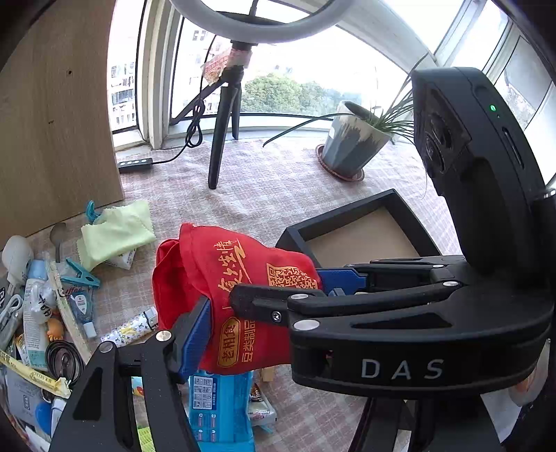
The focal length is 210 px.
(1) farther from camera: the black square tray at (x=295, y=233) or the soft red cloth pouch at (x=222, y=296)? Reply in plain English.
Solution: The black square tray is farther.
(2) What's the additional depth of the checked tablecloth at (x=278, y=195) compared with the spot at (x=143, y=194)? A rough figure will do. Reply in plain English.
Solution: Around 0.08 m deeper.
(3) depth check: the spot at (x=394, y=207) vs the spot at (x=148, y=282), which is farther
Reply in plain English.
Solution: Farther: the spot at (x=394, y=207)
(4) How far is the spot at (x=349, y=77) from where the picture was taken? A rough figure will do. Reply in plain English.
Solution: The spot at (x=349, y=77) sits about 0.43 m away.
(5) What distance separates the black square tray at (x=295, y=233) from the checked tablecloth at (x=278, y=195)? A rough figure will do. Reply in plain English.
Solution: The distance is about 0.11 m.
